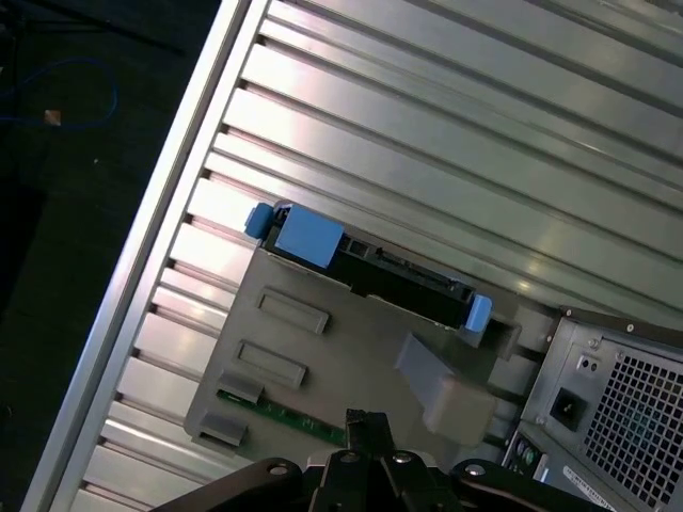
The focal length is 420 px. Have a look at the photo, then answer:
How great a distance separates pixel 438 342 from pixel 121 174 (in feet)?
3.69

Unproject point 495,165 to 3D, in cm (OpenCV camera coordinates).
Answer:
(12.8, -7.9, 35.0)

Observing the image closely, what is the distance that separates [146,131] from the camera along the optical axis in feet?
3.84

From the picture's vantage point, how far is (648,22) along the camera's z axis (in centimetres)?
34.8

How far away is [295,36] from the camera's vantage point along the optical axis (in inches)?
13.58

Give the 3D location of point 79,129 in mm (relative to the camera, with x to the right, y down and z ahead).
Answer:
(-732, -368, 1164)

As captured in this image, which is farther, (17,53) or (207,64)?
(17,53)

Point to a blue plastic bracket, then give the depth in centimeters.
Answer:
(310, 236), 18.6 centimeters

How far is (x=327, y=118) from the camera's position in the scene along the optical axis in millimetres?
347

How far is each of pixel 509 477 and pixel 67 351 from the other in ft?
4.49

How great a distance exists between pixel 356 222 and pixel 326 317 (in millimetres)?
82

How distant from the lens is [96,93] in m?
1.16

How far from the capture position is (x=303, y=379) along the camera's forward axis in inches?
13.29

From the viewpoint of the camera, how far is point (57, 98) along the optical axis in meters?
1.16

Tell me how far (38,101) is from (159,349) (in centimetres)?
117.7

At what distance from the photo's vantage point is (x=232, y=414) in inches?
13.35
